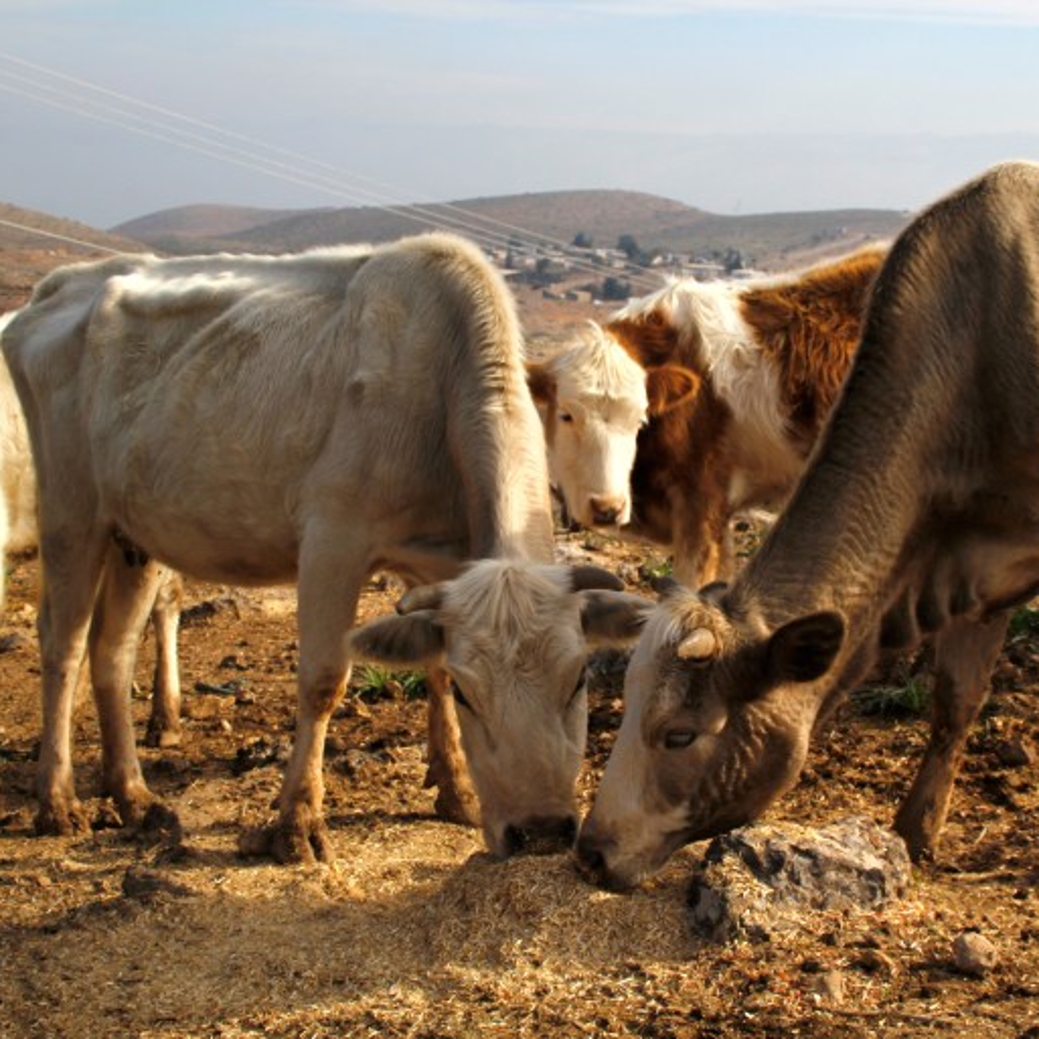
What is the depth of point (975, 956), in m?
4.840
